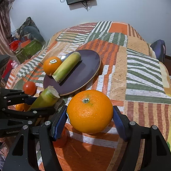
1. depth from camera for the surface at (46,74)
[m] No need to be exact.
0.27 m or so.
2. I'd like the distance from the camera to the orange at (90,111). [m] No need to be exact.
0.09 m.
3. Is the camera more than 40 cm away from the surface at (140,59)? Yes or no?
No.
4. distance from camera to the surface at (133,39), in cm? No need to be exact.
The depth is 31 cm.
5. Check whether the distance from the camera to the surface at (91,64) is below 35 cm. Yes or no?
Yes.
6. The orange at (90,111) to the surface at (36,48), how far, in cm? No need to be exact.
About 172 cm.
